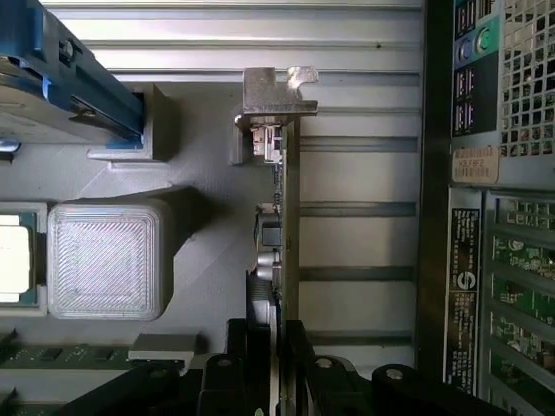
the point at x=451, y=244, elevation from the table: 18mm.
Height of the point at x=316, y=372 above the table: 136mm.
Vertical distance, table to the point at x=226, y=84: 0mm.
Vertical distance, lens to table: 229mm.
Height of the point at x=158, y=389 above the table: 143mm.
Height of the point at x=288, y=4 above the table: 0mm.
